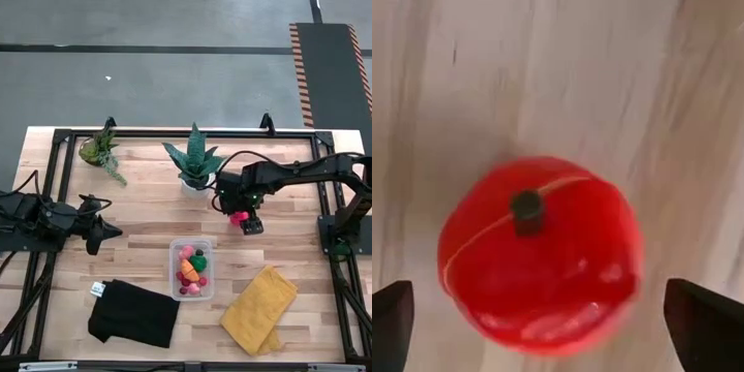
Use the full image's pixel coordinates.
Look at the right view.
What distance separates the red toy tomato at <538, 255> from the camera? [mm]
I'd estimate 97 mm.

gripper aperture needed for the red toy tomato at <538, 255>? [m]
Something like 0.053 m.

